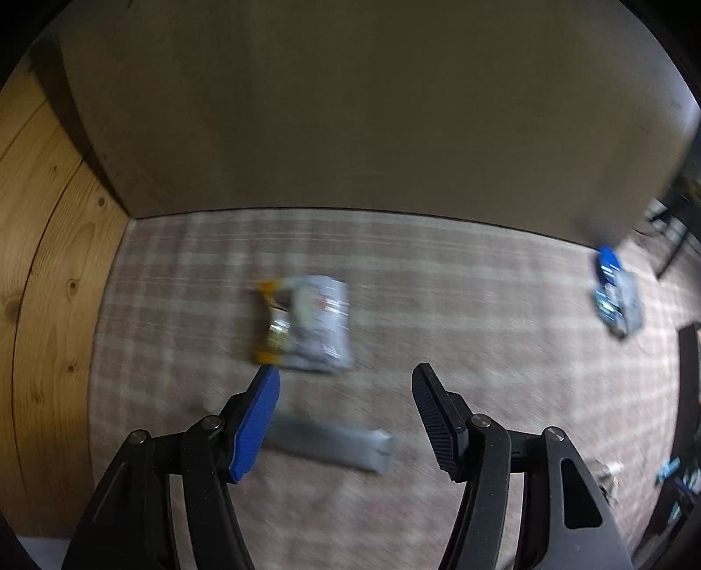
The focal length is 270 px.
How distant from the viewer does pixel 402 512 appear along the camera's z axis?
0.372 feet

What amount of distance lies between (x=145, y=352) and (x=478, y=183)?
0.817 feet

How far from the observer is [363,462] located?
125 millimetres

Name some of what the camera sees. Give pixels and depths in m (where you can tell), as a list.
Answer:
- wooden panel (39, 262)
- checked cloth (438, 285): 0.160 m
- silver snack packet (316, 324)
- grey bar packet (329, 443): 0.129 m
- yellow-ended wrapper (272, 329)

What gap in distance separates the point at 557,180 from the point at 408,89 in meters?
0.115

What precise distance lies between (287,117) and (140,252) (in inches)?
6.45

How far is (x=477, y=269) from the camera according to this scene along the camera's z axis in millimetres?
162

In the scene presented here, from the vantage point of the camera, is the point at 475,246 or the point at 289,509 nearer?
the point at 289,509

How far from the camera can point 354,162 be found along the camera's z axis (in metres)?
0.148

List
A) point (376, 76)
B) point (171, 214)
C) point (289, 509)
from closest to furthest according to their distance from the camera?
point (376, 76), point (289, 509), point (171, 214)

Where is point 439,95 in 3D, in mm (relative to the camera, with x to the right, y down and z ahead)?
(45, -98, 99)

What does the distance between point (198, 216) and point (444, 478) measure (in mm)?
249

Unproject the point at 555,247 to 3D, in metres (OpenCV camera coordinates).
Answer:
(0.172, -0.040, 0.170)

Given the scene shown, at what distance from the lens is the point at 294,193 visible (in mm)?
172

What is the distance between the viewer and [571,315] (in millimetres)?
150

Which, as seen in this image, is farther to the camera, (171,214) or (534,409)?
(171,214)

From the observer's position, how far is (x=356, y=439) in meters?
0.130

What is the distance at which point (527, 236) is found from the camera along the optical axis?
173 millimetres
